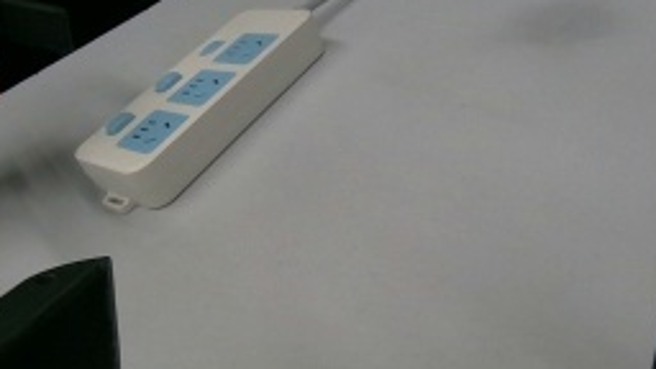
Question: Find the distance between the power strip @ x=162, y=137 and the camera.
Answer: Approximately 0.302 meters.

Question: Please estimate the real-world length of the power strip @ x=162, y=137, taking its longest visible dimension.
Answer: Approximately 0.168 meters.

